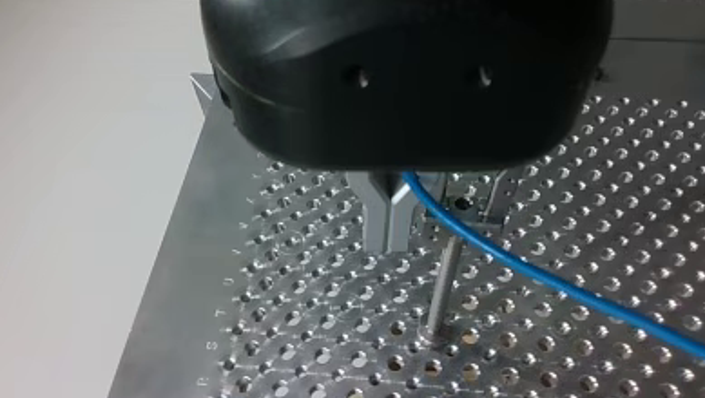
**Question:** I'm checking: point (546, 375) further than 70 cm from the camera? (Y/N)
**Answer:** N

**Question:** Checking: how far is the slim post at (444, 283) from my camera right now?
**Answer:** 25.4 cm

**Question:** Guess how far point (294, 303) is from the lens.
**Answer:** 32.0 cm

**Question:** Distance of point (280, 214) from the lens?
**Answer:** 35.6 cm

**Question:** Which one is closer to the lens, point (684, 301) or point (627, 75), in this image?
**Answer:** point (684, 301)

